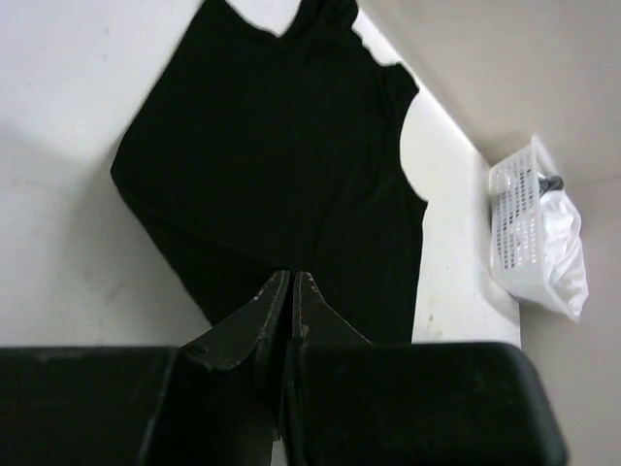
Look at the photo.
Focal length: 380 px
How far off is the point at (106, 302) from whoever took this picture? 26.8 centimeters
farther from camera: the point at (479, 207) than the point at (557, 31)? yes
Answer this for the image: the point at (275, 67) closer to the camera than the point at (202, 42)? no
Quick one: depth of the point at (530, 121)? 76.4 centimeters
